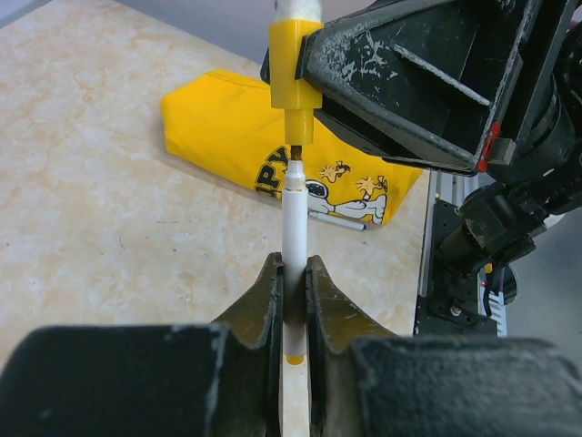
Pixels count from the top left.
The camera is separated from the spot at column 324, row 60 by 97 mm.
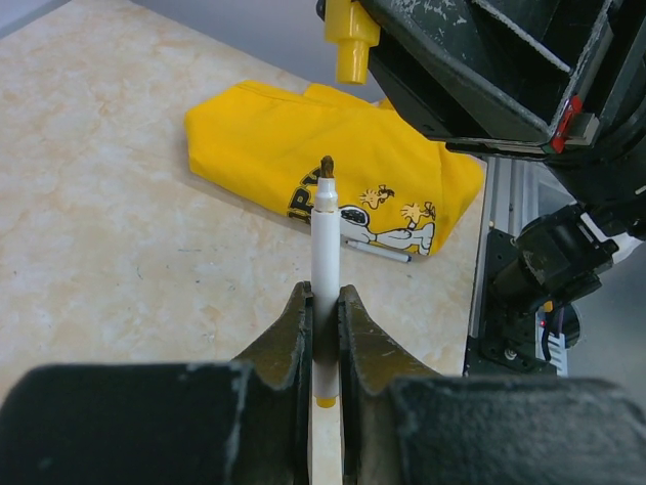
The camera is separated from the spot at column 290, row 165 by 471 mm.
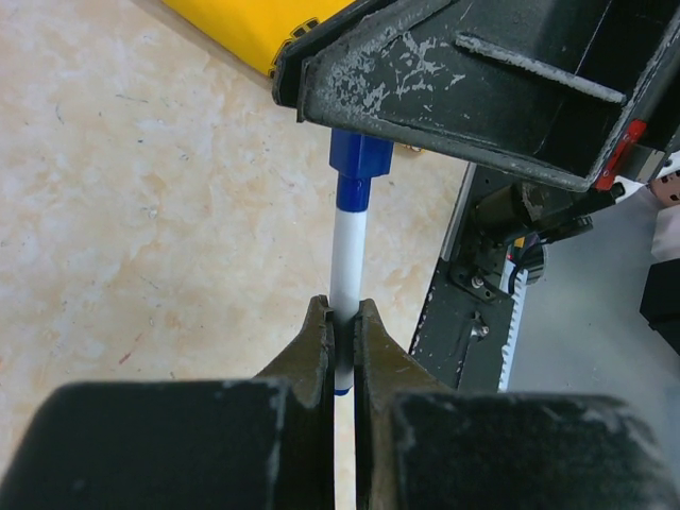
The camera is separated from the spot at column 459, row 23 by 89 mm.
